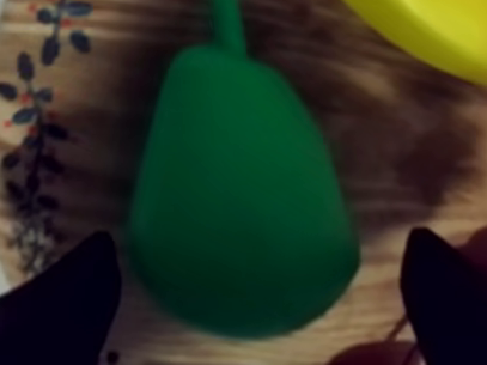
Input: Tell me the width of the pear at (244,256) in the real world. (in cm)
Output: 5.7 cm
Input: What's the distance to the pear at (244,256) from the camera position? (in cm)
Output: 10.7 cm
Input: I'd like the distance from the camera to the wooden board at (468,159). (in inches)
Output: 6.2 in
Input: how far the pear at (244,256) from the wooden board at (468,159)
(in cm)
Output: 9.4 cm
